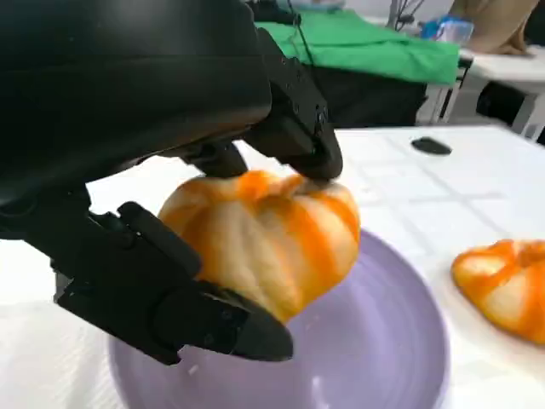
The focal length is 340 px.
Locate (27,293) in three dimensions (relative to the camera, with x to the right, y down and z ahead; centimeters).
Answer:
(-17.6, 6.2, 23.5)

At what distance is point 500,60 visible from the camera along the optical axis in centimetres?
88.2

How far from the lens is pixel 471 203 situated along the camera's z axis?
1.244 ft

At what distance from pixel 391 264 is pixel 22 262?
285 mm

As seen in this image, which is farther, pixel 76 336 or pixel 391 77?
pixel 391 77

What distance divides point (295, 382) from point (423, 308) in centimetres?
9.7

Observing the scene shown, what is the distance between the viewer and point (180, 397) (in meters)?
0.177

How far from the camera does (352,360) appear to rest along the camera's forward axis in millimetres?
206

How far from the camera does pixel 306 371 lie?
0.198 metres

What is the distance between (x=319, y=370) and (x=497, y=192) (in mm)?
335

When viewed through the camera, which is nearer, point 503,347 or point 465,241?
point 503,347

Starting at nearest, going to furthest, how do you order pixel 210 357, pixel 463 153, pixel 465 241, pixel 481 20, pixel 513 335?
pixel 210 357
pixel 513 335
pixel 465 241
pixel 463 153
pixel 481 20

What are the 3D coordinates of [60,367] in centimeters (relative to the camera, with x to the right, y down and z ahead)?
(-12.6, 9.4, 19.2)

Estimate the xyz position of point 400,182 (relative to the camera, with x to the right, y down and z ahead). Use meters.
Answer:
(0.152, -0.028, 0.412)

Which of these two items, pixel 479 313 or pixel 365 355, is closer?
pixel 365 355

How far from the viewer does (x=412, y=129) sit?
0.569 meters

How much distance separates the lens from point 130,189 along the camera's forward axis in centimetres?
35.9

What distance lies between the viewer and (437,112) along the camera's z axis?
0.758 meters

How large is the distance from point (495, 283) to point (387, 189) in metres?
0.182

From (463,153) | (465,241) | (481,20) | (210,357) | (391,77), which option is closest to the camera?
(210,357)

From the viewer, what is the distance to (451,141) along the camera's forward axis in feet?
1.753

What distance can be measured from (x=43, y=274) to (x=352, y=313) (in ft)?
0.756
